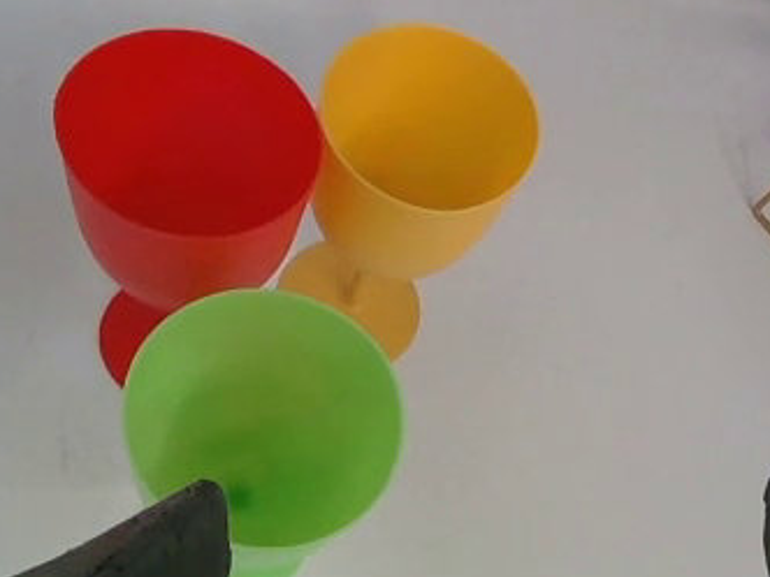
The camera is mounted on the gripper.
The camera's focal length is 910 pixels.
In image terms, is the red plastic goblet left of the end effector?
Yes.
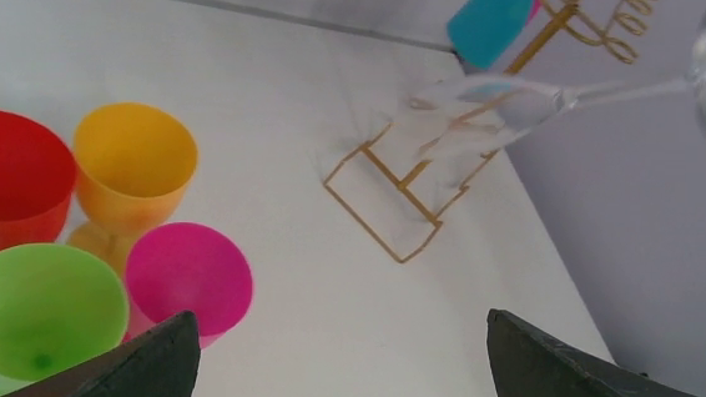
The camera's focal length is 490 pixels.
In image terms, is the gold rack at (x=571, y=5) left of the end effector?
No.
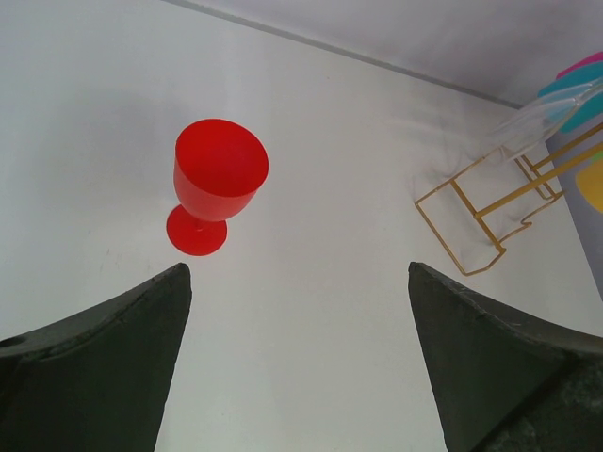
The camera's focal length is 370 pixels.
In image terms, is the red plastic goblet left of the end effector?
Yes.
